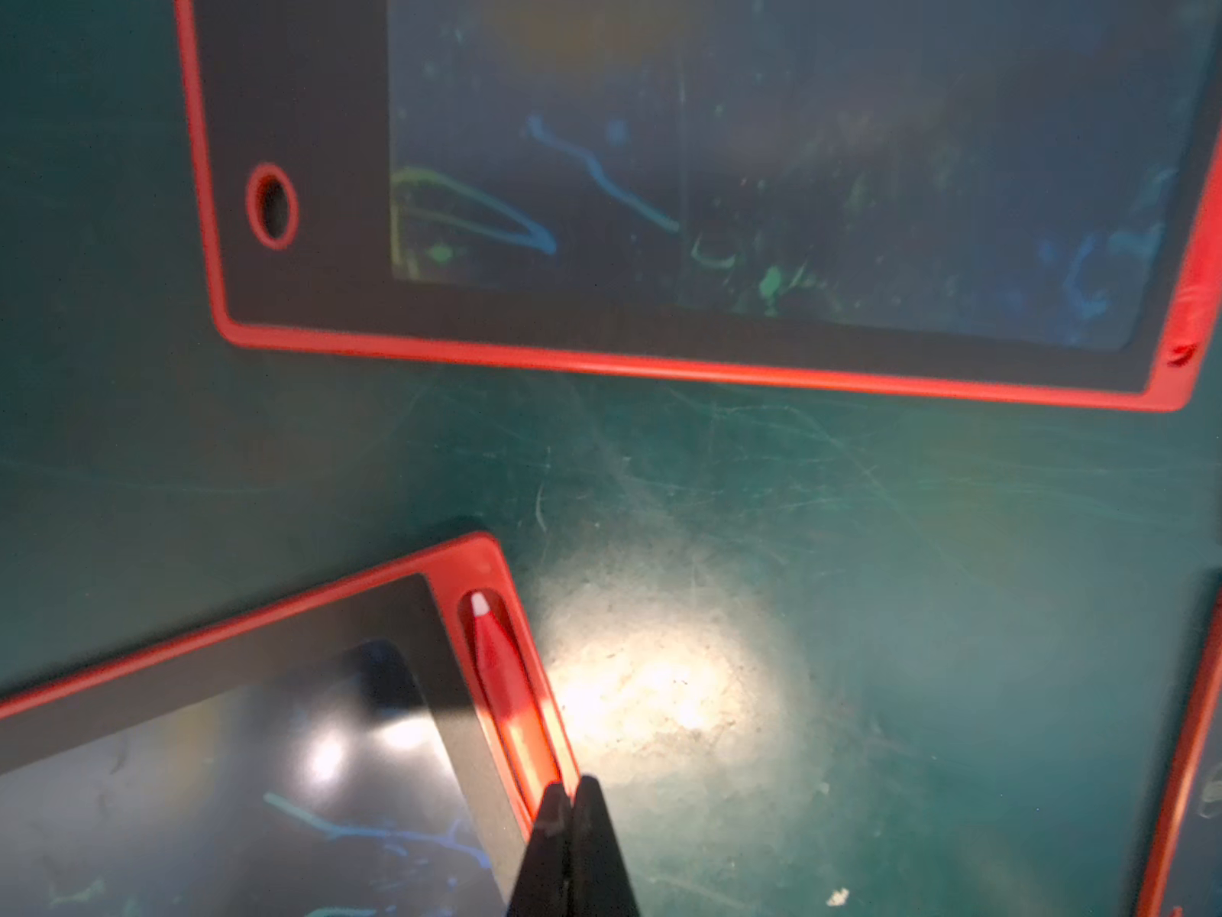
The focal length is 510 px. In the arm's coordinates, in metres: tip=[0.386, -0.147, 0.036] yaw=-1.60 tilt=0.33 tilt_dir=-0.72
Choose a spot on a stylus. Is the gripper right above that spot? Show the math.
Stylus: pixel (502, 675)
Going straight down, the gripper lands at: (552, 718)
Gap right in the image ≈ -0.011 m
Gap up in the image ≈ 0.012 m
Image right, in the arm's axes = (cos(yaw), sin(yaw)) = (cos(-1.60), sin(-1.60)) = (-0.029, -1.000)
Image up, in the arm's axes = (-sin(yaw), cos(yaw)) = (1.000, -0.029)
Move = gap right · image right + gap up · image up = -0.011 · (-0.029, -1.000) + 0.012 · (1.000, -0.029) = (0.012, 0.011) m
Goal = tip + move = (0.386, -0.147) + (0.012, 0.011) = (0.398, -0.136) m
Length of the move = √(0.012² + 0.011²) = 0.016 m
Lined up (within 0.02 m)? 0.016 < 0.02, so yes
